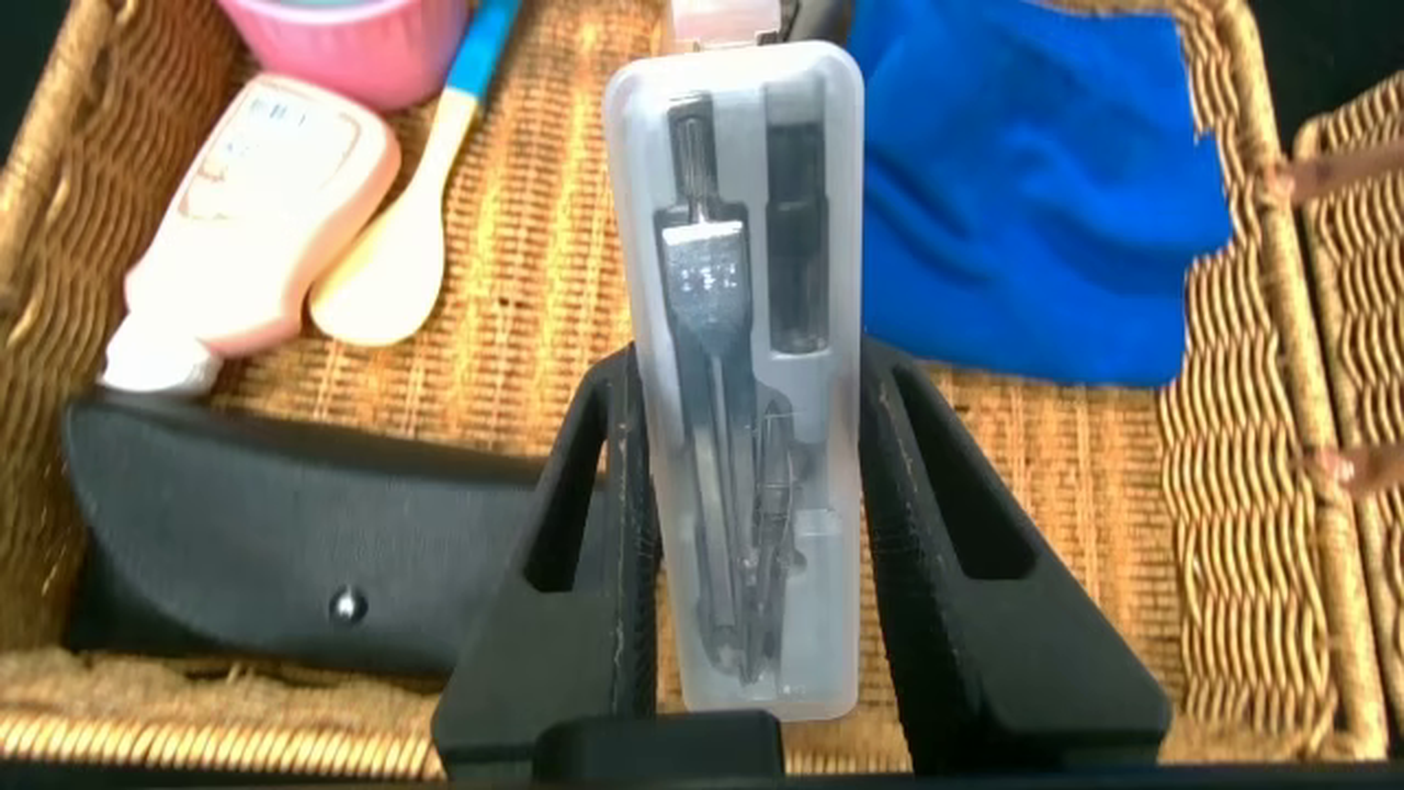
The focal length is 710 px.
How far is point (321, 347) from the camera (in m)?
0.25
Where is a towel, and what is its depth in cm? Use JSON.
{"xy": [1045, 207], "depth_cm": 25.8}
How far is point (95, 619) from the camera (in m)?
0.20
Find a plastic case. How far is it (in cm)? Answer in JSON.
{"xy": [733, 121], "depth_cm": 9.6}
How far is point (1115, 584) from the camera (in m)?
0.27
